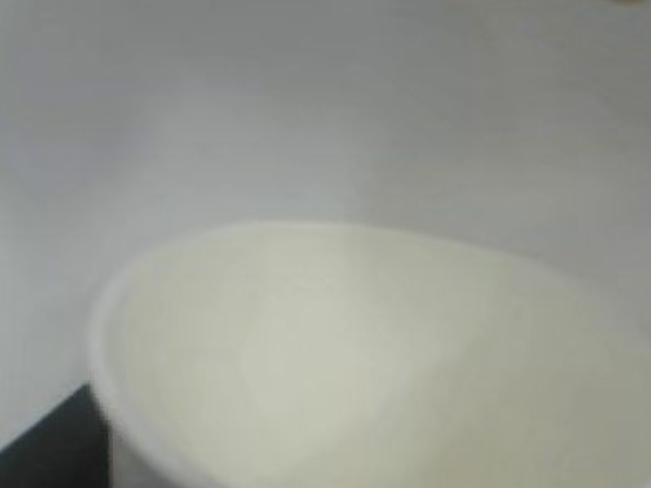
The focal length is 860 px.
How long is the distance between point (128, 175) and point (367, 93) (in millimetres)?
40

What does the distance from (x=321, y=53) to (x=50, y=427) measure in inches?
2.62

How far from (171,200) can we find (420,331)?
4.4 centimetres

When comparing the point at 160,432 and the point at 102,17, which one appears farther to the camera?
the point at 102,17

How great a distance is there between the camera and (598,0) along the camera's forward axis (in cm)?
12.5

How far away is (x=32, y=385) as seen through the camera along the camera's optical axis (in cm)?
14.3

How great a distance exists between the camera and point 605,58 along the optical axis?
4.92 inches

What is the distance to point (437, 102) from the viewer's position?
129 millimetres

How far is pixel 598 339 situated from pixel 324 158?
49mm

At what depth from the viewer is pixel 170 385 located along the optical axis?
0.122 m

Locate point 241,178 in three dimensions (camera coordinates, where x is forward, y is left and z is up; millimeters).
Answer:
(135, 13, 10)

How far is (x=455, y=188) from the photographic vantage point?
0.425 ft

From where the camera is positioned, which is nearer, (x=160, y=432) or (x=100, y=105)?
(x=160, y=432)

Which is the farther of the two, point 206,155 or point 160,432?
point 206,155

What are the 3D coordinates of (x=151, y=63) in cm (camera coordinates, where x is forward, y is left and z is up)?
(13.6, 2.7, 2.8)

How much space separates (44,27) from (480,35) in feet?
0.227

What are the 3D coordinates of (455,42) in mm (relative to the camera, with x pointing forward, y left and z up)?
(128, -20, 31)

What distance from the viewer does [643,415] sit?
98mm

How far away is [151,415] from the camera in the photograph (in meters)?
0.116

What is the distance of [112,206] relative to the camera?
13.9cm

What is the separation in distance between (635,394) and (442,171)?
0.044m
